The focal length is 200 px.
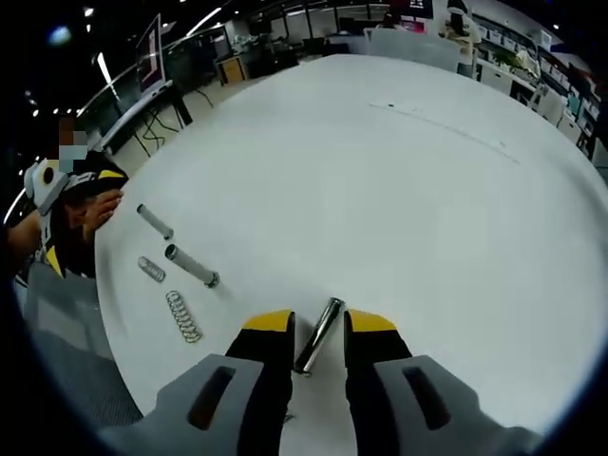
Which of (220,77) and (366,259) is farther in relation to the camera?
(220,77)

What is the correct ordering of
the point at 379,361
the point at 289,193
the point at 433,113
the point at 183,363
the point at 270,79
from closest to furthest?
the point at 379,361
the point at 183,363
the point at 289,193
the point at 433,113
the point at 270,79

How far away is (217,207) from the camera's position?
22.1 cm

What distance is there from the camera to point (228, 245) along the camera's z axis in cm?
18.6

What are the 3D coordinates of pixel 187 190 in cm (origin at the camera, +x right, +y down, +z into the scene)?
(-18.6, -5.1, 25.7)

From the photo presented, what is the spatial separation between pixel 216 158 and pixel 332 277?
0.269 m

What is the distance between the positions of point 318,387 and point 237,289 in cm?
10.3

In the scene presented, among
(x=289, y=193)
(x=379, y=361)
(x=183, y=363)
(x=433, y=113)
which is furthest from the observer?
(x=433, y=113)

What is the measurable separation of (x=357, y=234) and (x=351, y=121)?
8.25 inches

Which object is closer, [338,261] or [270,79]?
[338,261]

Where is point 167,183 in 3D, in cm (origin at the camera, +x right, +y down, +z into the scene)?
(-25.7, -7.3, 28.7)

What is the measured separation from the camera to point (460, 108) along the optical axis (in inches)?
11.75

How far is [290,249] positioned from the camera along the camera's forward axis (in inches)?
6.78

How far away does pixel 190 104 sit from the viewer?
10.329 ft

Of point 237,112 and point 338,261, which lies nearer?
point 338,261

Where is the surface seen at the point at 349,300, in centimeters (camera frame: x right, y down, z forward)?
(2.7, 5.6, 13.9)

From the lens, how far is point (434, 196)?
17.8cm

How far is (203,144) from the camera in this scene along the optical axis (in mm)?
340

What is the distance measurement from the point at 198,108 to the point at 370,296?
411.7 centimetres

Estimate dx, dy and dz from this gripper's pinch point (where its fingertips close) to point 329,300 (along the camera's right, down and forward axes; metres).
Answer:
(0.009, -0.005, 0.015)

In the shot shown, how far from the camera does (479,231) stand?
146 mm

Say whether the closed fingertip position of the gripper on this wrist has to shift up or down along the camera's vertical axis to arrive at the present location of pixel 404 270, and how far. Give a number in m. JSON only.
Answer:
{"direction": "up", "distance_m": 0.026}

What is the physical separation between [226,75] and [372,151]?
203.86 inches

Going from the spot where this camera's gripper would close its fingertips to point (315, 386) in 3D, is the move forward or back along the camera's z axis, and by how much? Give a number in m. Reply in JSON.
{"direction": "back", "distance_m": 0.021}

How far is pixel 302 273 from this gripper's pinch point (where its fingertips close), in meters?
0.041

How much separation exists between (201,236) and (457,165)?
0.319 meters

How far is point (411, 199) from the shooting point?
0.181 metres
